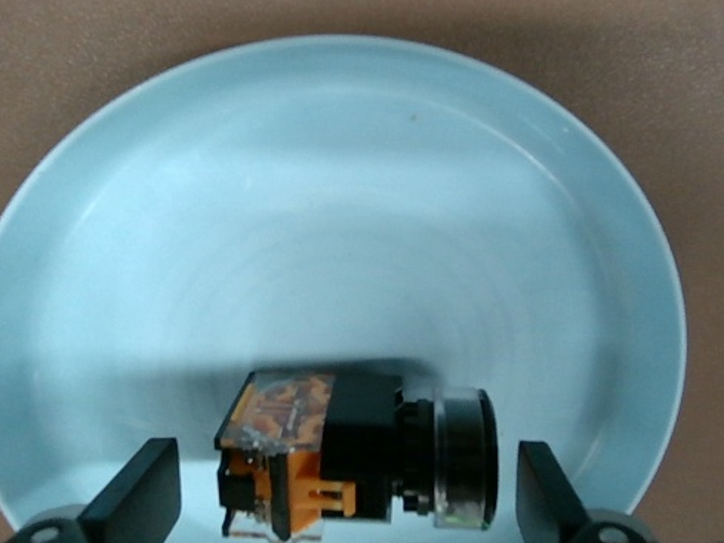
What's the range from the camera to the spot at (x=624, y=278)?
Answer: 15.2 cm
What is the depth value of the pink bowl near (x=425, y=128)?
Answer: I can't answer that: there isn't a pink bowl in the photo.
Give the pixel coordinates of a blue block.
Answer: I can't spot any blue block.
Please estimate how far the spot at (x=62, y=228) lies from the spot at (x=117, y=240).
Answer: 1.3 cm
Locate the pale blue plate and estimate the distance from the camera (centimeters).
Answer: (x=319, y=190), 14.7 cm
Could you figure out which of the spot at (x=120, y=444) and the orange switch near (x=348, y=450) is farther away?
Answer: The spot at (x=120, y=444)
